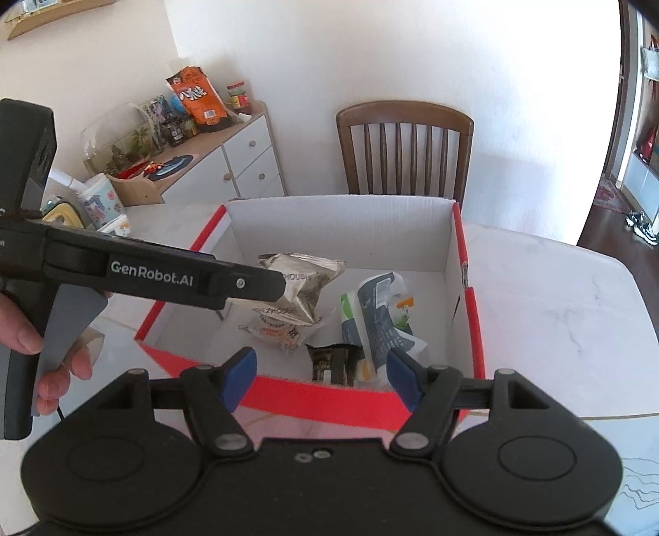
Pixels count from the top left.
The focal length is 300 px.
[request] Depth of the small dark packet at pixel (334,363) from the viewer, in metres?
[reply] about 0.263 metres
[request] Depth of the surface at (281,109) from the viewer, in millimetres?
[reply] about 1013 millimetres
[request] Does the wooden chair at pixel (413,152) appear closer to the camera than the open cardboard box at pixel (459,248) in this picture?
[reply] no
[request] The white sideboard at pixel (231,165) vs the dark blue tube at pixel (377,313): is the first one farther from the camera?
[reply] yes
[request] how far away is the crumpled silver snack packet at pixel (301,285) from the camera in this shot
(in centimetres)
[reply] about 29.2 centimetres
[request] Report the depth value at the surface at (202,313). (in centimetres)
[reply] about 33.0 centimetres
